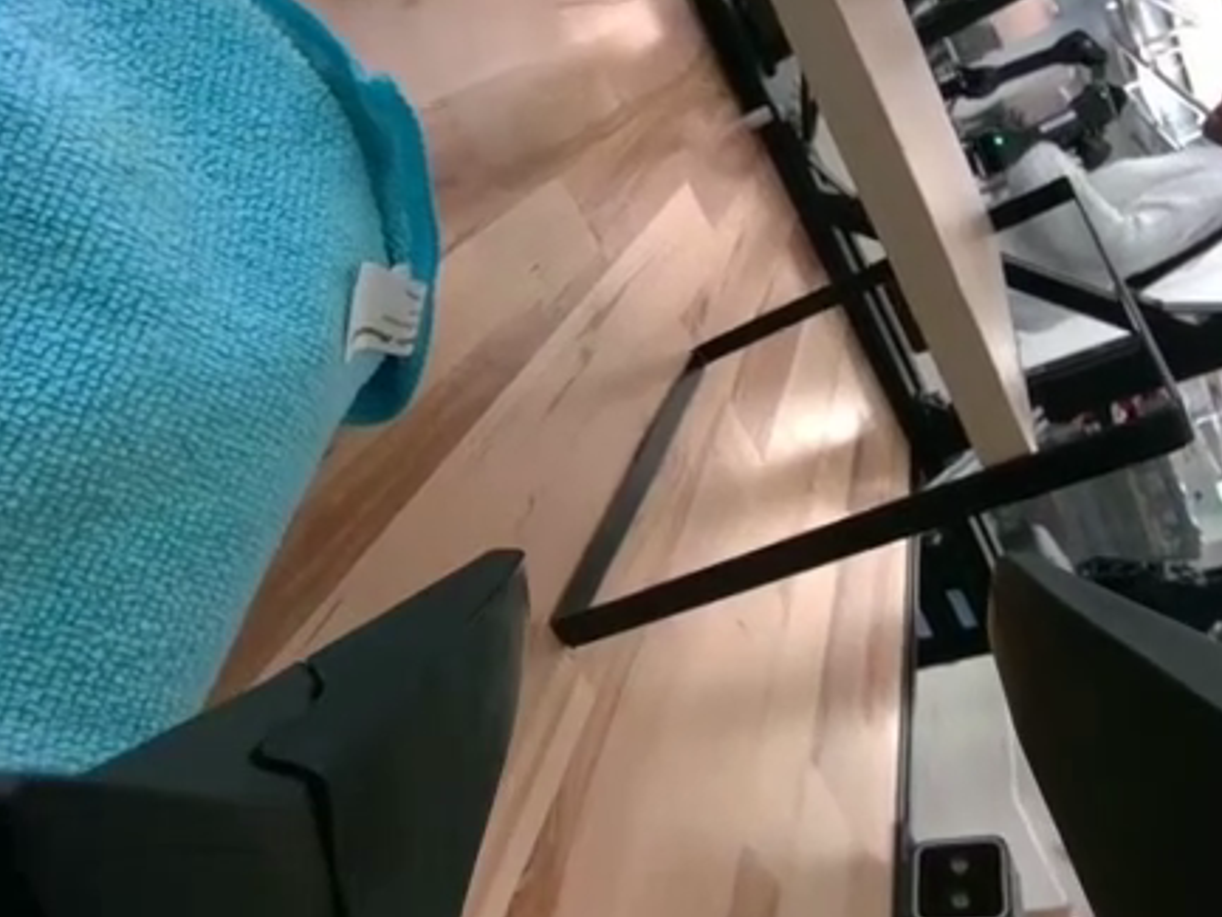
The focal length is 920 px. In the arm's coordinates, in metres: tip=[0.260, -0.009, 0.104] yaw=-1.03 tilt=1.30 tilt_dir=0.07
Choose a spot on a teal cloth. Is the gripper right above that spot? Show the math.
Teal cloth: at (108, 176)
Where the gripper would land: (131, 787)
Gap right in the picture ≈ -0.064 m
Gap up in the picture ≈ 0.072 m
Picture right, in the arm's axes = (cos(yaw), sin(yaw)) = (cos(-1.03), sin(-1.03)) = (0.515, -0.857)
Picture up, in the arm's axes = (-sin(yaw), cos(yaw)) = (0.857, 0.515)
Move = gap right × picture right + gap up × picture up = -0.064 × (0.515, -0.857) + 0.072 × (0.857, 0.515) = (0.029, 0.092) m
Goal = tip + move = (0.260, -0.009) + (0.029, 0.092) = (0.289, 0.083) m
Length of the move = √(0.029² + 0.092²) = 0.096 m
Lined up (within 0.02 m)? 0.096 ≥ 0.02, so no
